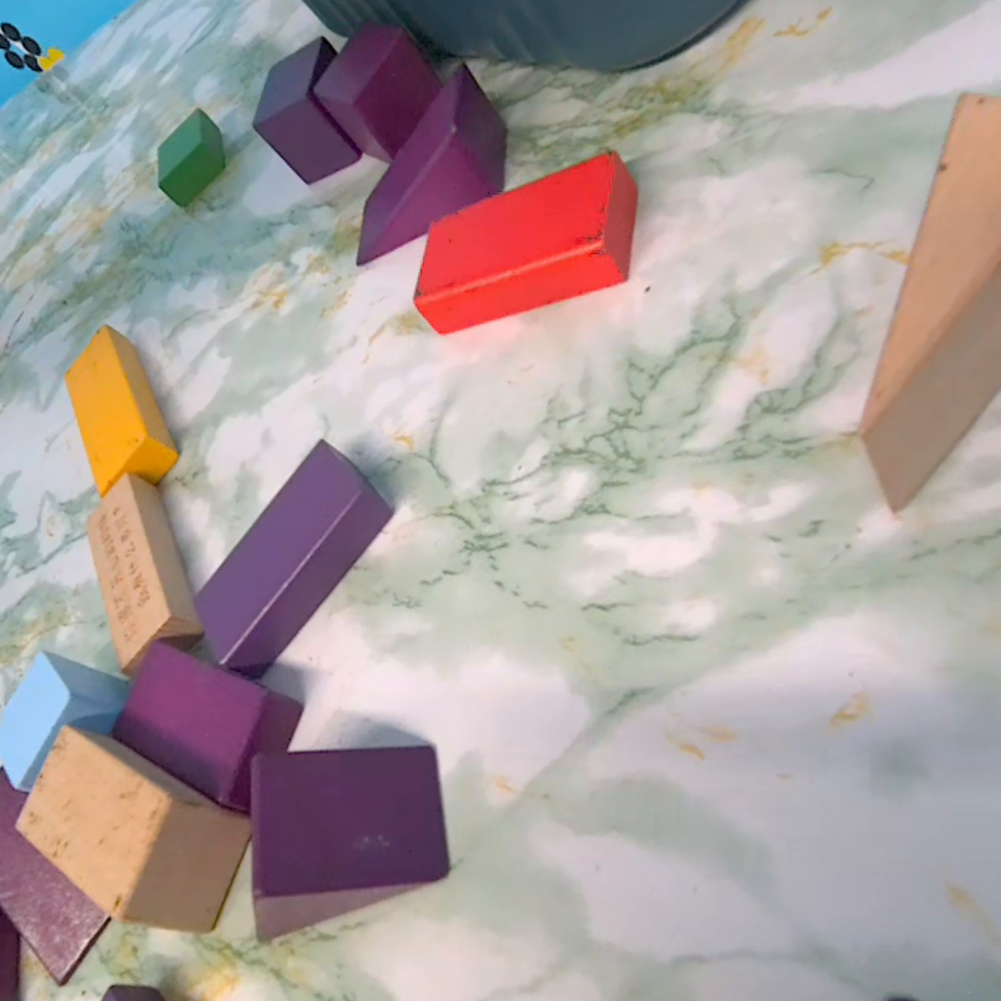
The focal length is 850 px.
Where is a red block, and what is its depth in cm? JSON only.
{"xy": [529, 249], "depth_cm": 22.1}
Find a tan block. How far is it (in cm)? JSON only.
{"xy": [122, 826], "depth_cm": 20.6}
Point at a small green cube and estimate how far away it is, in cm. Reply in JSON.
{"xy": [191, 154], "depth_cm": 37.4}
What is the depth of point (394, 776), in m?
0.192
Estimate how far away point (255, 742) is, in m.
0.217
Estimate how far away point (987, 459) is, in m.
0.152
